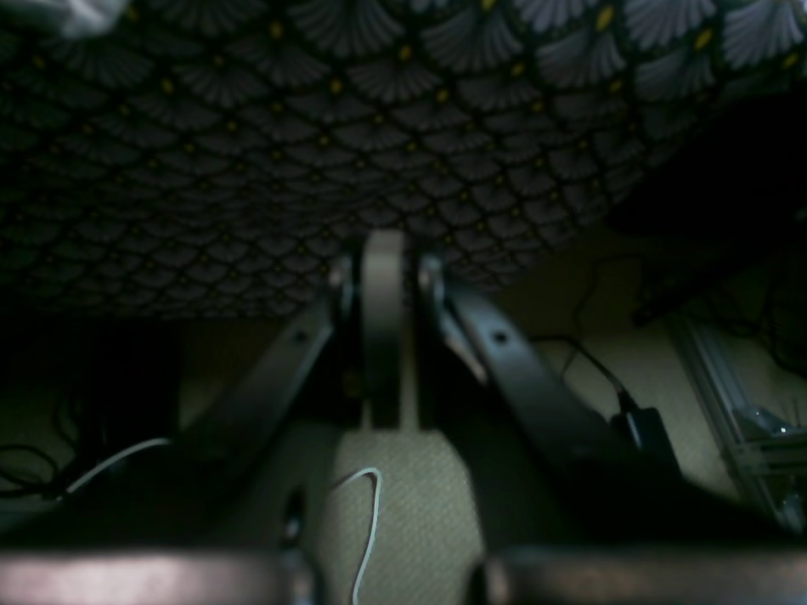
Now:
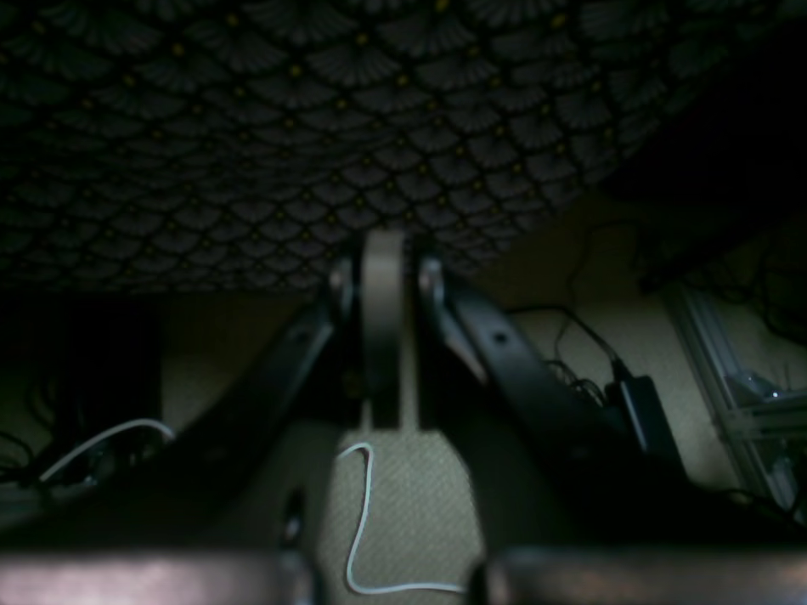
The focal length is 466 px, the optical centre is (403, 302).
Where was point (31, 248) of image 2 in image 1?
[80, 277]
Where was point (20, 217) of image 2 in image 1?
[76, 250]
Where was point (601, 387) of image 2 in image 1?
[606, 418]
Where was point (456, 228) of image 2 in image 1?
[461, 264]
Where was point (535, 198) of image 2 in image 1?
[533, 238]
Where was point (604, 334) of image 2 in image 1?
[610, 365]
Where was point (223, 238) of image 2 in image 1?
[248, 269]
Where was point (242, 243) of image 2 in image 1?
[265, 274]
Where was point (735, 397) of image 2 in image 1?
[742, 431]
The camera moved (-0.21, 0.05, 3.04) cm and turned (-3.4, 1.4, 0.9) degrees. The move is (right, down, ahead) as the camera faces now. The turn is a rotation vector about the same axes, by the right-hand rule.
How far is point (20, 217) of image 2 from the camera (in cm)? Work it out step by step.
Match in image 1: (76, 250)
Lens distortion: small
Corrected for the turn = (76, 250) rotated by (3.4, -1.4, -0.9) degrees = (55, 226)
Shift in x = 55 - 20 = 35 px
Pixels from centre = 55 - 403 = -348 px
Depth = (focal length * move right - pixels from centre * move ahead) / shift = (466 * (-0.21) - (-348) * 3.04) / 35 = (-97.86 - (-1057.92)) / 35 = 960.06 / 35 = 27.4 cm
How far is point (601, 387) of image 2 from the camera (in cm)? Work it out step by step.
Match in image 1: (606, 418)
Lens distortion: small
Corrected for the turn = (606, 418) rotated by (3.4, -1.4, -0.9) degrees = (592, 385)
Shift in x = 592 - 601 = -9 px, too small to triangulate
Estimated depth ~ 87.9 cm
